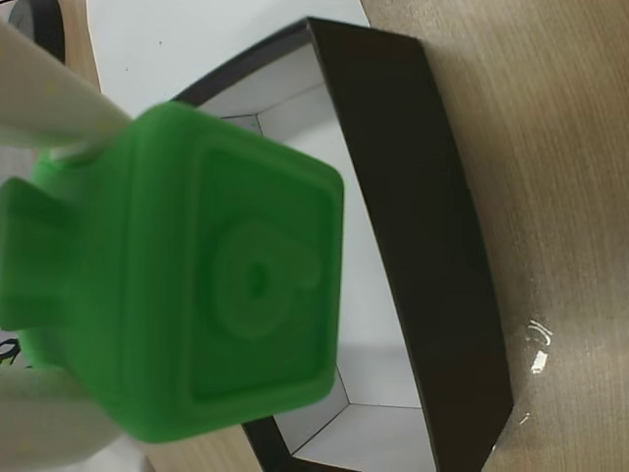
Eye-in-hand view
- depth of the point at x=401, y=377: 31.6 cm
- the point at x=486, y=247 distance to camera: 24.9 cm
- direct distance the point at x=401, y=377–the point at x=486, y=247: 12.6 cm
